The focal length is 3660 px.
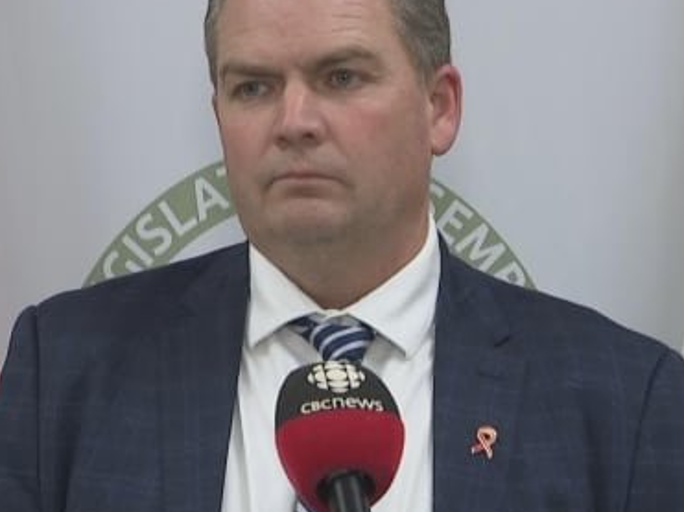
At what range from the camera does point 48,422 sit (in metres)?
4.20

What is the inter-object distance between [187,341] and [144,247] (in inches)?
61.7

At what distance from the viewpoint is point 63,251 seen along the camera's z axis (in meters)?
5.96

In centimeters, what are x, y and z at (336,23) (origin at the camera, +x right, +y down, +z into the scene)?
(-1, -27, 420)

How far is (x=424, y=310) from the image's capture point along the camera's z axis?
14.6ft

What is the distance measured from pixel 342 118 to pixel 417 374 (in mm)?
345

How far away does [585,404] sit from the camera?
4277mm

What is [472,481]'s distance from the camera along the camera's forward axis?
407cm

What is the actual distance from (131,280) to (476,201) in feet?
4.90

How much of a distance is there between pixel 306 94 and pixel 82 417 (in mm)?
456

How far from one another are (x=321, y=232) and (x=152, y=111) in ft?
5.84

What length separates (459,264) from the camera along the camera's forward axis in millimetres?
4666

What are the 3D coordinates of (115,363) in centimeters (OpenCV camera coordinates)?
(-27, 13, 434)

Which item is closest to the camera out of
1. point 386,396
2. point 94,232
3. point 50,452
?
point 386,396

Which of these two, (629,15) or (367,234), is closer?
(367,234)

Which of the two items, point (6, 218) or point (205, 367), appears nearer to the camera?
point (205, 367)

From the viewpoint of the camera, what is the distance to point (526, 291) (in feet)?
15.1

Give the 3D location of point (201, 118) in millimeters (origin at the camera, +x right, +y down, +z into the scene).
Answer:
(-229, -224, 5979)

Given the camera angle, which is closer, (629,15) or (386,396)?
(386,396)

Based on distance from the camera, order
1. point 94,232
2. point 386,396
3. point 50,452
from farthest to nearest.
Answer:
point 94,232, point 50,452, point 386,396

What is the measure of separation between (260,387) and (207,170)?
1.64m

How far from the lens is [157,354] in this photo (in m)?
4.35

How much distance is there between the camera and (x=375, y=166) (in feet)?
14.0
